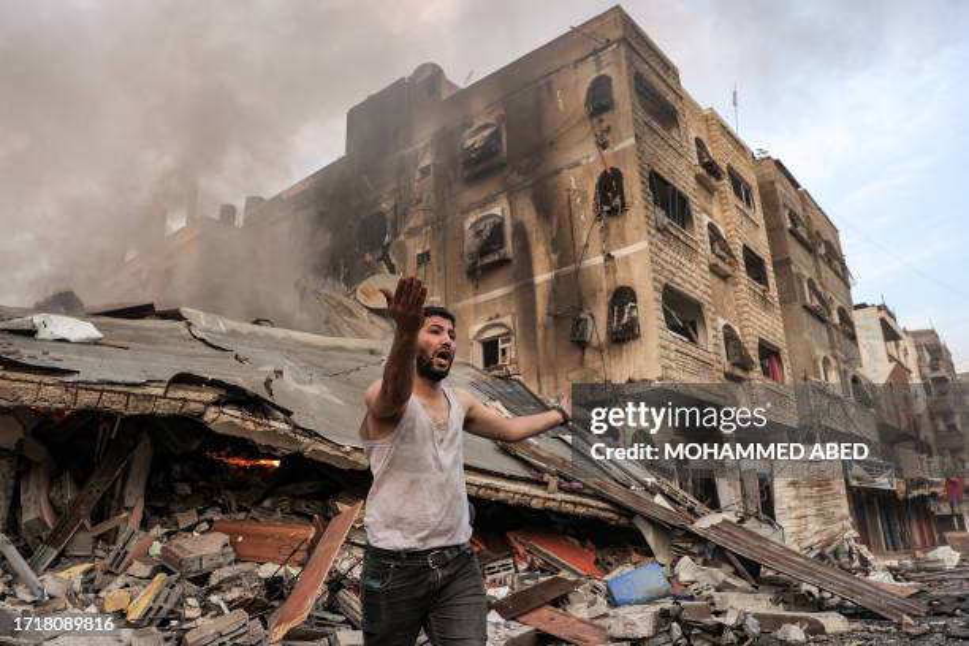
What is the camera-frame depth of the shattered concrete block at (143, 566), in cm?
441.8
